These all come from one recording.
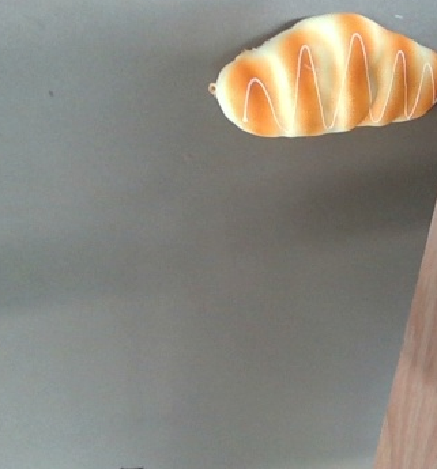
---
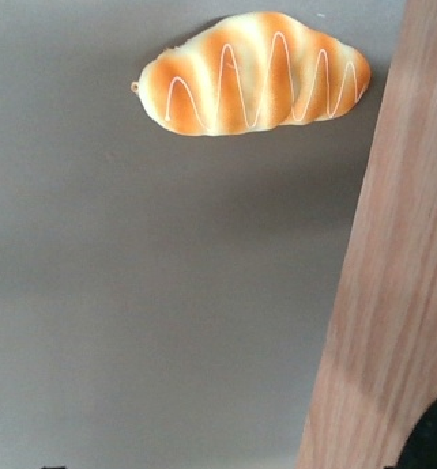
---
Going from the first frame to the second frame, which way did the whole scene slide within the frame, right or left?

left

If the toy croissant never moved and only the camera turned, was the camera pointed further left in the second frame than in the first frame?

no

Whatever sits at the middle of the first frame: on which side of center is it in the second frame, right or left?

left

